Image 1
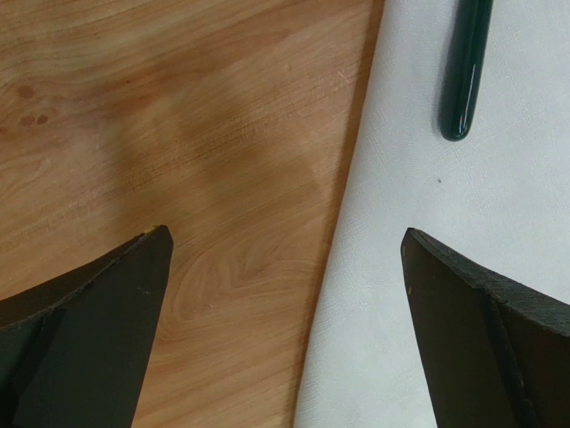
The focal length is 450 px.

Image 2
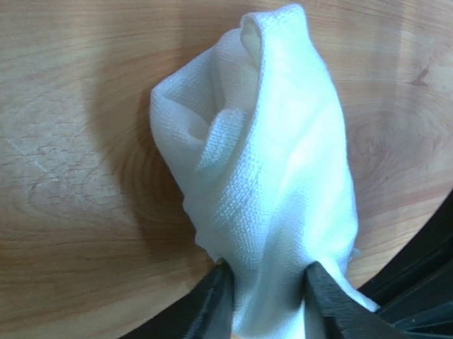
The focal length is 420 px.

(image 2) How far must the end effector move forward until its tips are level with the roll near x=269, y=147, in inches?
Around 0.5 inches forward.
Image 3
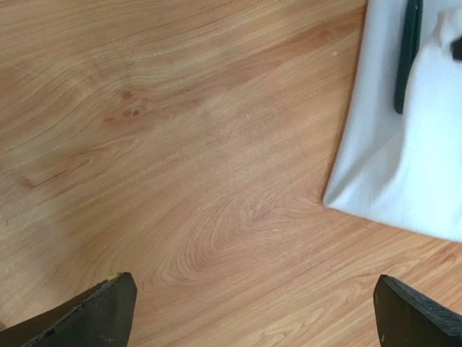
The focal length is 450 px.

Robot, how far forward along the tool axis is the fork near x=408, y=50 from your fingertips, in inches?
9.1 inches from the fingertips.
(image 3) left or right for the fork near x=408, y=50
Looks like right.
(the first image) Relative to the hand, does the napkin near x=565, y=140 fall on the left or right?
Confirmed: right.
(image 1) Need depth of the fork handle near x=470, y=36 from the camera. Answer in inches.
It's 7.4 inches away.
